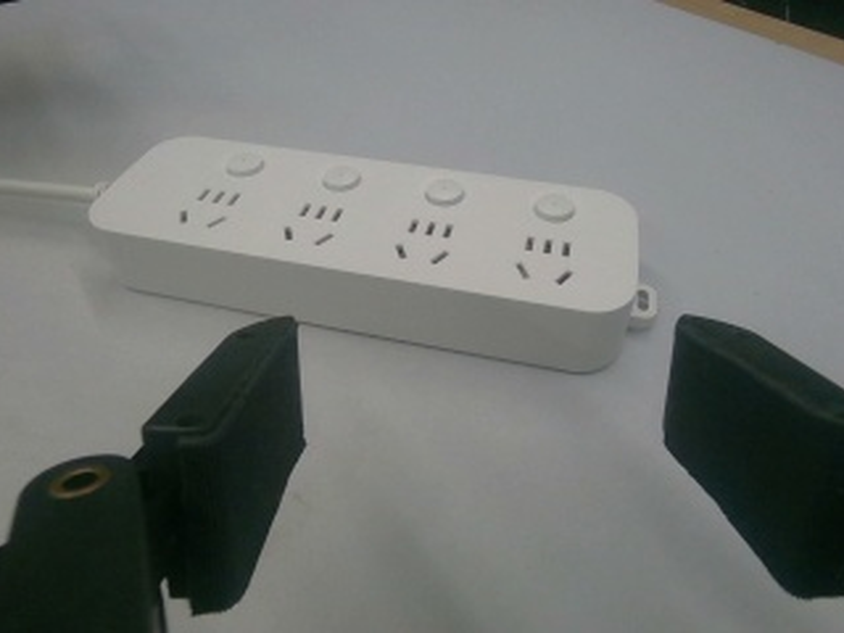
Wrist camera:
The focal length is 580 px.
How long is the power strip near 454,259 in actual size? roughly 8.4 in
